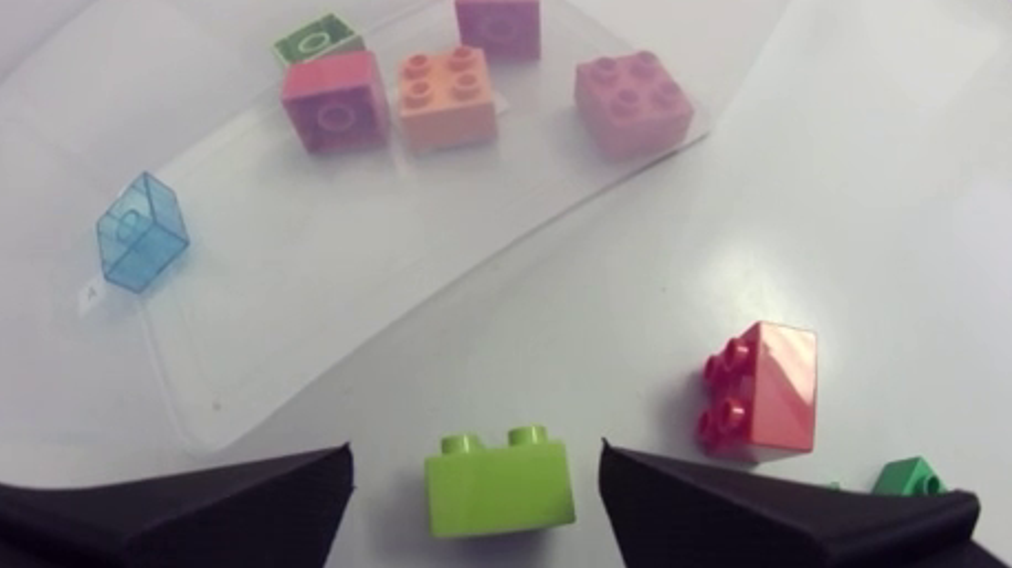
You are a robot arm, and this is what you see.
In real life, the green brick at (498, 487) is about 3.1 cm long.
